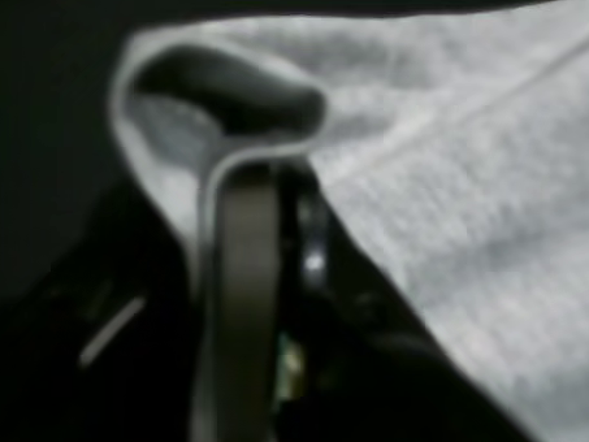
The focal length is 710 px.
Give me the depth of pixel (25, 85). Around 0.227 meters
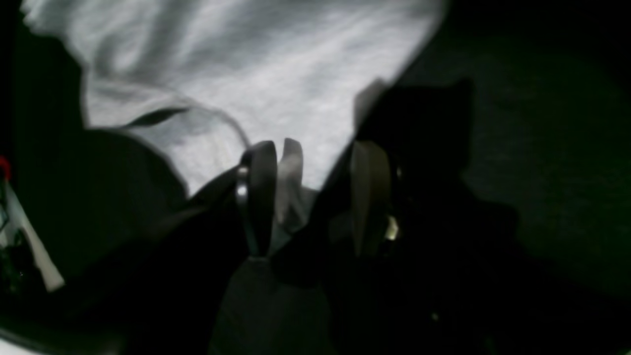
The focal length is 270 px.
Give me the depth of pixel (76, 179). Around 0.302 meters
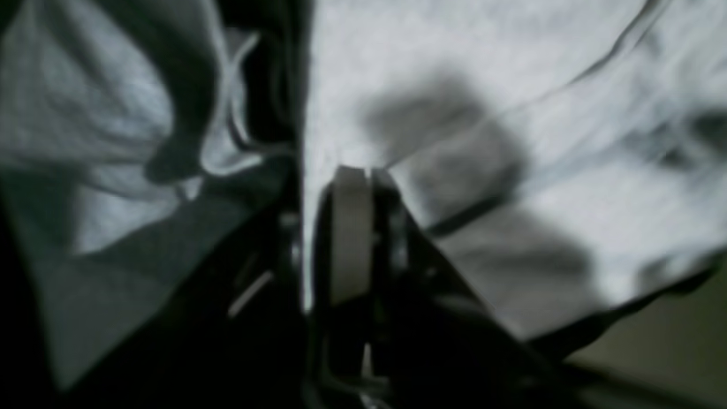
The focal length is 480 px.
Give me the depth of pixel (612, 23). Around 0.259 meters
